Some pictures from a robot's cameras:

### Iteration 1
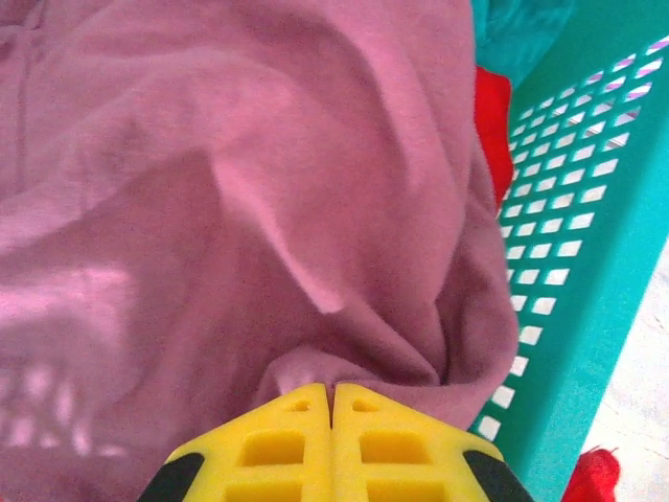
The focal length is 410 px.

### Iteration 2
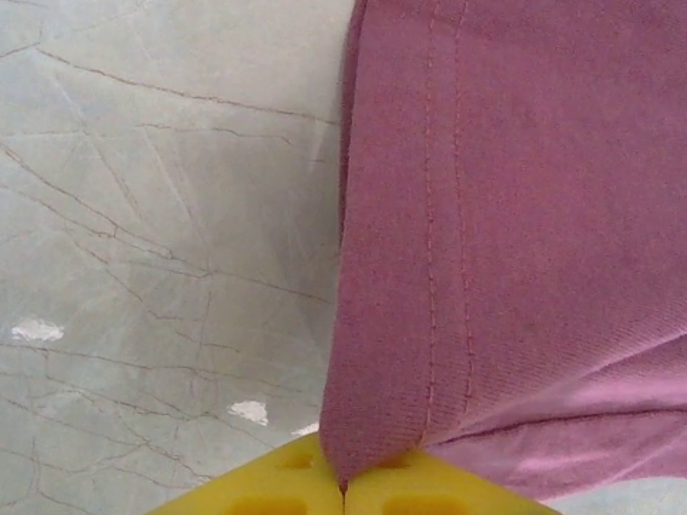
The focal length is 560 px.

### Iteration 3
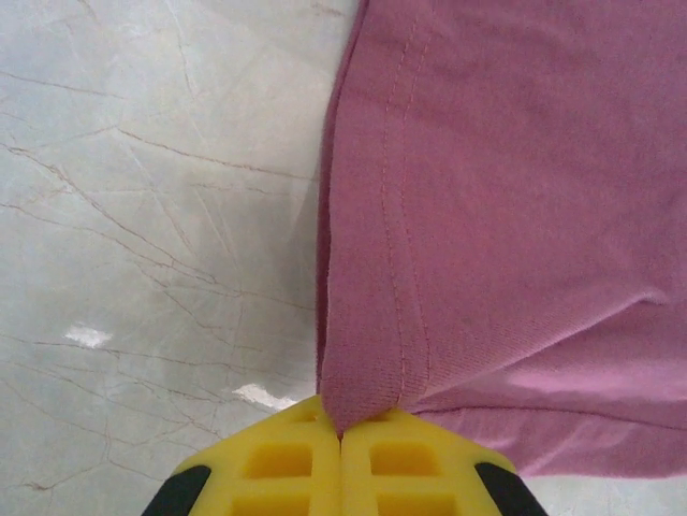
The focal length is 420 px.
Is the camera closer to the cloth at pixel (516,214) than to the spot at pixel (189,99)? no
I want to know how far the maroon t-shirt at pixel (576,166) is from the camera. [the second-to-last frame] 13.2 centimetres
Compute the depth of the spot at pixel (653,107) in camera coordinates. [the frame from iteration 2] 13.5 centimetres
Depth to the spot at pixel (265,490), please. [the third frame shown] 5.8 centimetres
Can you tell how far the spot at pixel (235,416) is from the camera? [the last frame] 13.0 centimetres
